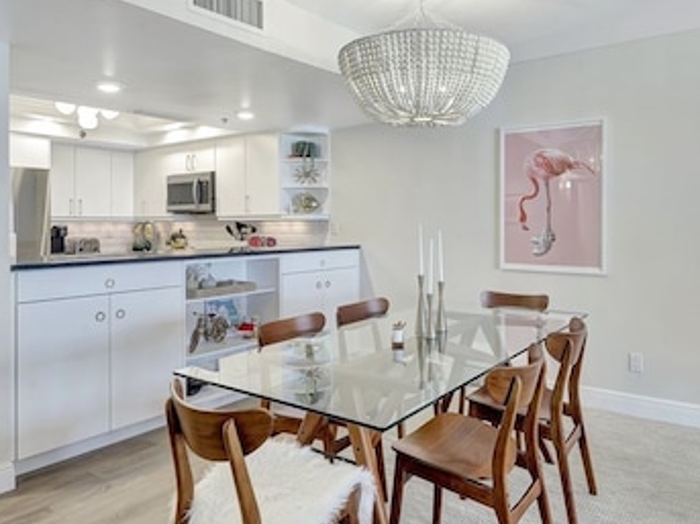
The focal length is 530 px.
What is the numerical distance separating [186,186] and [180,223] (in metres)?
0.79

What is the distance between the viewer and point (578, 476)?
8.61ft

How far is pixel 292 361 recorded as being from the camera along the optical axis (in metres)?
2.17

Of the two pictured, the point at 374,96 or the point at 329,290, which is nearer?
the point at 374,96

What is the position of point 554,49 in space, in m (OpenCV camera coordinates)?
(1.38, -1.43, 3.46)

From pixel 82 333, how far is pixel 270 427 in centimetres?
207

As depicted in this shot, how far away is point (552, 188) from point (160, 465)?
296 cm

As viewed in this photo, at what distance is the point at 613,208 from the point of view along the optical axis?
3.37 meters

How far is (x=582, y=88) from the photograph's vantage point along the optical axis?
11.3ft

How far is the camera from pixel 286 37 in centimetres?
282

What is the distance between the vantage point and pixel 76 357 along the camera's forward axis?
116 inches

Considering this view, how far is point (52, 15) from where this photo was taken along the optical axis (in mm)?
2328

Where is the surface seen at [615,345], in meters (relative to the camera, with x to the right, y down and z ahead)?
(1.76, 0.55, 3.43)

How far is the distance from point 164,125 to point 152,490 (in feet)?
13.3

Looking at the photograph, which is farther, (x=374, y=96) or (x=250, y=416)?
(x=374, y=96)

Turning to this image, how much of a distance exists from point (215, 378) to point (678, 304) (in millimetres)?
2816

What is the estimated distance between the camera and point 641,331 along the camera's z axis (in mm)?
3321

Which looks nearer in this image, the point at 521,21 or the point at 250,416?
the point at 250,416

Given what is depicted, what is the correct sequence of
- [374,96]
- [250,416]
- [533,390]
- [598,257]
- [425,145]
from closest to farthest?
1. [250,416]
2. [533,390]
3. [374,96]
4. [598,257]
5. [425,145]

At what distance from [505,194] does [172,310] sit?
2.40 metres

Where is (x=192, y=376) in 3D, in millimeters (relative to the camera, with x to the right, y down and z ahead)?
(-503, 369, 1778)

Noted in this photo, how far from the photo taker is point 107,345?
309 centimetres

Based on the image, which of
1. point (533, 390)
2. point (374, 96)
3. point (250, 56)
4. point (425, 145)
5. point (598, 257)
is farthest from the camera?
point (425, 145)
